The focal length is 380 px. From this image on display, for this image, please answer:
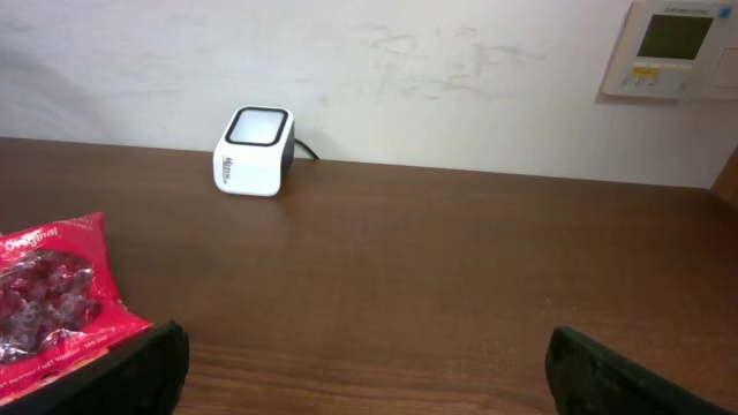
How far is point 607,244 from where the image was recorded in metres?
0.456

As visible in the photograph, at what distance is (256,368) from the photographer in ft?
0.908

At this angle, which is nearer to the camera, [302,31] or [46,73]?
[302,31]

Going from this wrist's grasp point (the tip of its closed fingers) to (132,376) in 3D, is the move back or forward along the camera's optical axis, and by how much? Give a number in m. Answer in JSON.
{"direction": "back", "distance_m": 0.022}

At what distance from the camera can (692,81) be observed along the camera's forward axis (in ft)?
1.863

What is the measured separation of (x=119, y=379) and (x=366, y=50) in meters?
0.559

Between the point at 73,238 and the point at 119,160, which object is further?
the point at 119,160

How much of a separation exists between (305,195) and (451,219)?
20.1cm

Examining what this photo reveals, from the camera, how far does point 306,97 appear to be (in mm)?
595

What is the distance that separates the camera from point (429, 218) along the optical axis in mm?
483

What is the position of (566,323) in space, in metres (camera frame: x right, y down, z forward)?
(0.182, 0.106, 0.336)

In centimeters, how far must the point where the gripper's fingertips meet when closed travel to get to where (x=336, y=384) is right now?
19.9

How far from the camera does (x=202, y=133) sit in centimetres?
63.1

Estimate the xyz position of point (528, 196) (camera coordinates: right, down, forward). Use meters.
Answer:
(0.245, -0.015, 0.561)

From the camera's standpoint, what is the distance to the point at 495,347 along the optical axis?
12.09 inches

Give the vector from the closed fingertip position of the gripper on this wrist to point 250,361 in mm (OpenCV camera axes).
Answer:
(-87, 82, 187)

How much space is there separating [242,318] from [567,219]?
429mm

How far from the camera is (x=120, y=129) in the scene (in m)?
0.633

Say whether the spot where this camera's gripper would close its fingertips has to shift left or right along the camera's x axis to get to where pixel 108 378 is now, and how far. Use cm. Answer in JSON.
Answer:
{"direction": "left", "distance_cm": 4.6}

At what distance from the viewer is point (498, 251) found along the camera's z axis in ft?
1.402

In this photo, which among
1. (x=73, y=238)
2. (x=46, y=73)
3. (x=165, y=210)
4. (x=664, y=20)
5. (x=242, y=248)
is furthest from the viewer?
(x=46, y=73)

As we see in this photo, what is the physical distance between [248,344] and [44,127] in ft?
2.041

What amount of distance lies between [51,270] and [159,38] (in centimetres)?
42.7

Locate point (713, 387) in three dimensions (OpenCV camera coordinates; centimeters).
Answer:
(26.9, 14.1, 28.8)

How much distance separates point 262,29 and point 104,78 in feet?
0.900

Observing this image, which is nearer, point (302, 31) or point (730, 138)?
point (302, 31)

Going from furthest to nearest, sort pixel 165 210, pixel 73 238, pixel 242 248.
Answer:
pixel 165 210 → pixel 242 248 → pixel 73 238
